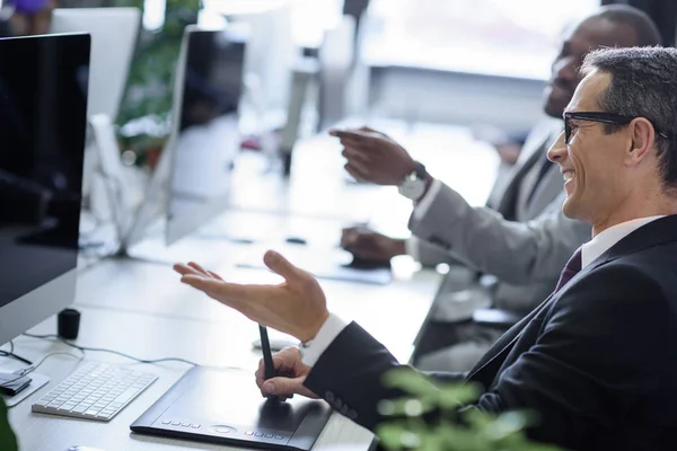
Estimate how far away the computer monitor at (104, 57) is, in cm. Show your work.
Edge pixels: (113, 7), (113, 120)
True size ≈ 24.8 cm
Size in pixels = 120 − 7 = 113 px
Focal length ≈ 1600 px
Distance = focal length × true size ÷ size in pixels = 1600 × 24.8 ÷ 113 = 351.2 cm
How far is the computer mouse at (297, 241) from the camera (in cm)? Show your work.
Edge pixels: (285, 239), (307, 242)
True size ≈ 4.8 cm
Size in pixels = √((307 − 285)² + (242 − 239)²) = 22 px
Distance = focal length × true size ÷ size in pixels = 1600 × 4.8 ÷ 22 = 349.1 cm
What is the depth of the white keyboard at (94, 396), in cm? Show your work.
Edge pixels: (32, 410), (157, 375)
True size ≈ 19.2 cm
Size in pixels = √((157 − 32)² + (410 − 375)²) = 130 px
Distance = focal length × true size ÷ size in pixels = 1600 × 19.2 ÷ 130 = 236.3 cm
